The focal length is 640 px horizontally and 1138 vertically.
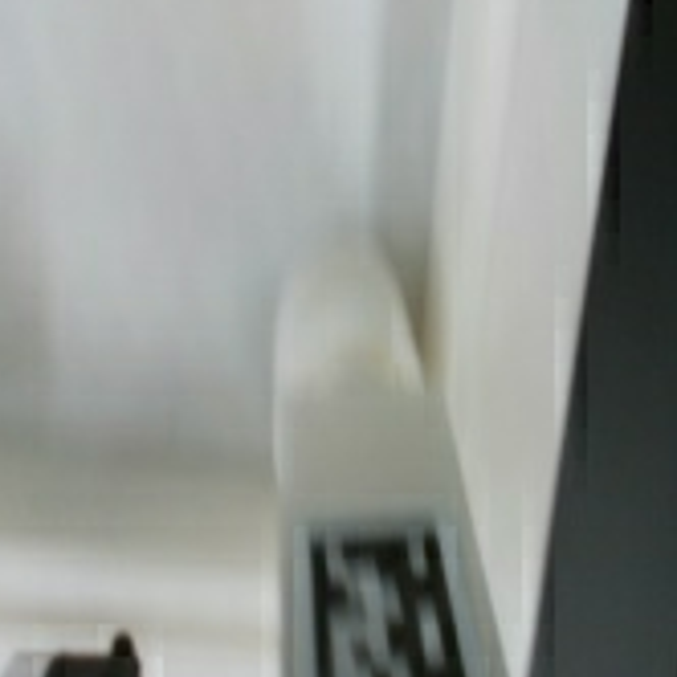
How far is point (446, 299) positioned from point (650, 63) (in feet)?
0.20

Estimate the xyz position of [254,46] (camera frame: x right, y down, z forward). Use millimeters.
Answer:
(-18, -36, 142)

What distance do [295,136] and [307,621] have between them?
0.07 metres

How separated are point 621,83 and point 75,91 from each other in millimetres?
124

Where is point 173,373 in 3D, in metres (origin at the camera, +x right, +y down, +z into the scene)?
(-0.039, 0.005, 0.156)

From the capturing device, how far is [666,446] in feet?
0.57

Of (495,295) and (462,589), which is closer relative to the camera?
(462,589)

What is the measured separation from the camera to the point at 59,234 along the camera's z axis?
147mm

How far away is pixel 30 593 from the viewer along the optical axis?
13.6 cm

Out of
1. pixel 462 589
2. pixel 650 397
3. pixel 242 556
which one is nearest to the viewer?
pixel 462 589

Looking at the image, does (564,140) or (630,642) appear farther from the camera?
(630,642)

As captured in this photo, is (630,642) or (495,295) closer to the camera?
(495,295)

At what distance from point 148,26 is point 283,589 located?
80mm

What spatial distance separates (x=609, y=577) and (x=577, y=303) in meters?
0.07

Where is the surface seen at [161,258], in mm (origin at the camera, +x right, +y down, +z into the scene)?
(-41, -10, 150)

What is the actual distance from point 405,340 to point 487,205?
0.075 feet

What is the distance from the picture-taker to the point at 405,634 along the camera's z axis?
0.09m

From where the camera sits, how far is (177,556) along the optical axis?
0.14 meters

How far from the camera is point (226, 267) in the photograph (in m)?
0.15

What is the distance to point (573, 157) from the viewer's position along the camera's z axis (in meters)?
0.13

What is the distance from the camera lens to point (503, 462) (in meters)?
0.14

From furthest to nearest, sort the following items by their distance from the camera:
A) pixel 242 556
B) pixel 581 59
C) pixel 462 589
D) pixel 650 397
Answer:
pixel 650 397 → pixel 242 556 → pixel 581 59 → pixel 462 589

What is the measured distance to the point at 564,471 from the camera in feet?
0.57
